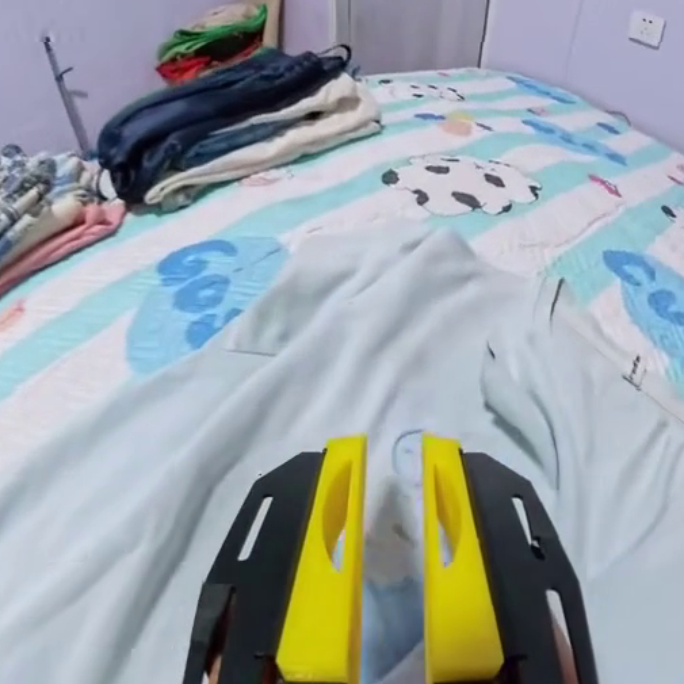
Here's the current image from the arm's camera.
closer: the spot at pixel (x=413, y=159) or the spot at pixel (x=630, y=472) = spot at pixel (x=630, y=472)
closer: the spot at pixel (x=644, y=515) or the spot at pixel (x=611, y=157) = spot at pixel (x=644, y=515)
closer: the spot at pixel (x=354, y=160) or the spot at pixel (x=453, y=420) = spot at pixel (x=453, y=420)
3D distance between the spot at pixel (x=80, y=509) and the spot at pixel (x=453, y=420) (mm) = 254
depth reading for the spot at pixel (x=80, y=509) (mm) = 203
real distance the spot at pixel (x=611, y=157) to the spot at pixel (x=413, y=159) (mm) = 466
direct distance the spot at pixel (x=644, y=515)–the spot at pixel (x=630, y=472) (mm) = 33
